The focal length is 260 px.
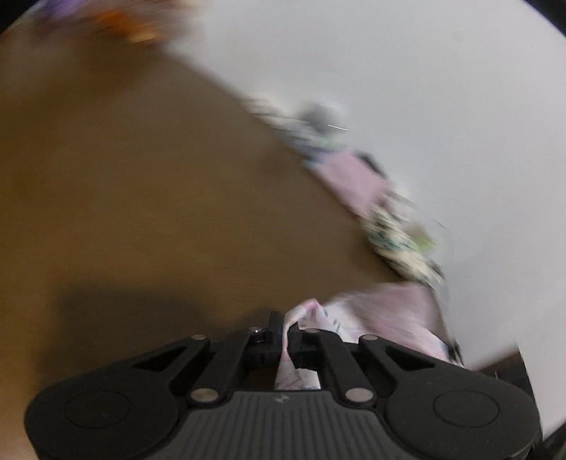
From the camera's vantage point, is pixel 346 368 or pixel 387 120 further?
pixel 387 120

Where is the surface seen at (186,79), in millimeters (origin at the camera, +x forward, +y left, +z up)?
(385, 178, 326)

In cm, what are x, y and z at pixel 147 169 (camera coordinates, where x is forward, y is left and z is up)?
(20.3, 12.0, 7.6)

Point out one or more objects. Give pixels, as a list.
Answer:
- pink garment [393, 311]

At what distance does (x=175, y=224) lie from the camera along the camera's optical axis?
0.193 metres

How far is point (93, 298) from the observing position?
0.119 m

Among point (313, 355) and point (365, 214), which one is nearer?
point (313, 355)

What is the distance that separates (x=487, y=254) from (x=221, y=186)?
2.801 feet

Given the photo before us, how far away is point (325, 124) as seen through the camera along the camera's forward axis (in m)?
0.484

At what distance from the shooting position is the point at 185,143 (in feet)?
0.868

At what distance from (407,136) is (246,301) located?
55.6cm

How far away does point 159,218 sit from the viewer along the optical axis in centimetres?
18.5

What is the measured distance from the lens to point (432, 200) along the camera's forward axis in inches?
24.15

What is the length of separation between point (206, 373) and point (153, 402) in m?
0.020

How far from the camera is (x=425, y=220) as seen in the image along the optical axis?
2.145 feet

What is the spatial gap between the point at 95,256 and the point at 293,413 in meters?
0.146

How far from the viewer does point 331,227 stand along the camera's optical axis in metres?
0.393

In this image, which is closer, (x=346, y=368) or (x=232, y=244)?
(x=346, y=368)
